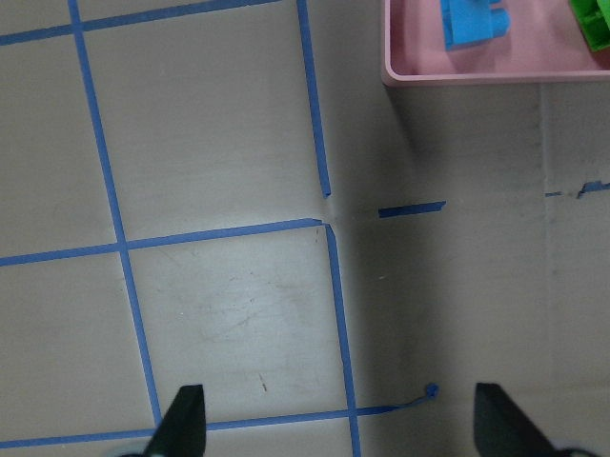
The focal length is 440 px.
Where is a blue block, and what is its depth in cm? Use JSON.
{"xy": [471, 23], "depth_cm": 42.5}
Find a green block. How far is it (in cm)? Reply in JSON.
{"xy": [592, 13], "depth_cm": 43.6}
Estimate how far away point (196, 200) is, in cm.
50.0
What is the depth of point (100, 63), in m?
0.477
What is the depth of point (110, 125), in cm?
48.9
